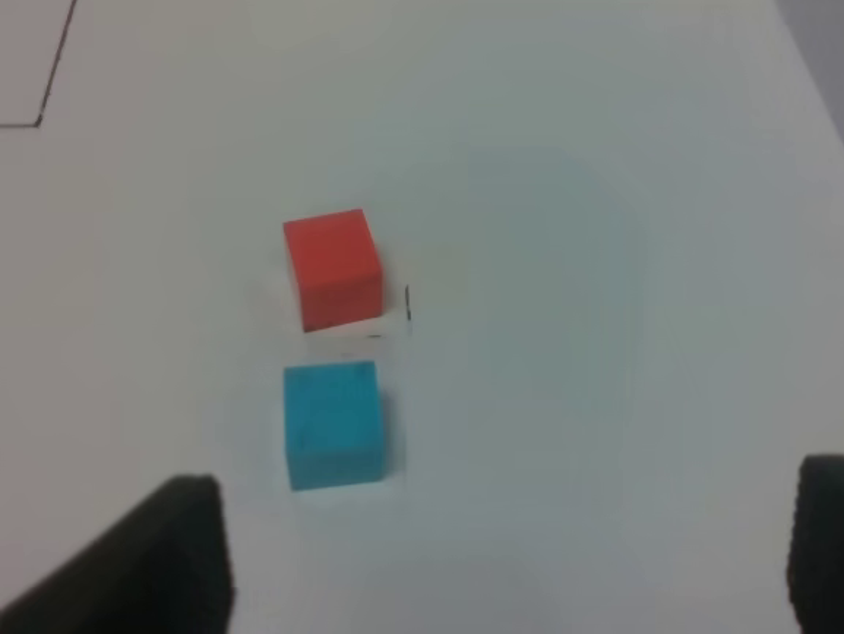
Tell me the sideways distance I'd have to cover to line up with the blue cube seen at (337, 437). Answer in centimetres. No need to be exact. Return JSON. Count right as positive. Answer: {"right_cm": -5}
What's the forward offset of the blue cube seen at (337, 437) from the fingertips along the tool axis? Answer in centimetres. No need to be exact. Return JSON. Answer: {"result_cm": 22}
